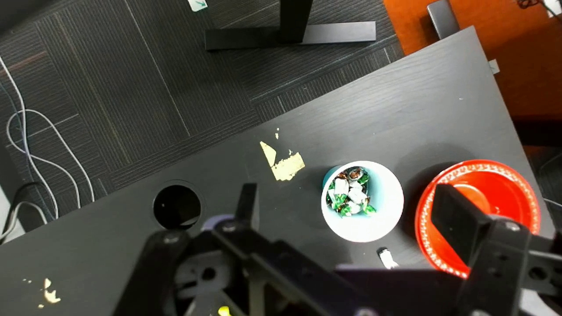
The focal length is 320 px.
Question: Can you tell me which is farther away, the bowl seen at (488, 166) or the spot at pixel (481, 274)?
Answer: The bowl seen at (488, 166).

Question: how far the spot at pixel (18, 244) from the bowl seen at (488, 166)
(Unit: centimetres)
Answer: ~71.1 centimetres.

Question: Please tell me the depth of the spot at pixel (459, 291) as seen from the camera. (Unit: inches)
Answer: ~3.1 inches.

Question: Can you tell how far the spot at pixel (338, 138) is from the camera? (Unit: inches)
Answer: ~19.6 inches.

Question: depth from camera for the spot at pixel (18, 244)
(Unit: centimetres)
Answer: ~49.8 centimetres.

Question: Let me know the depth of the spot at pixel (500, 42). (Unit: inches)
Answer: ~46.7 inches.

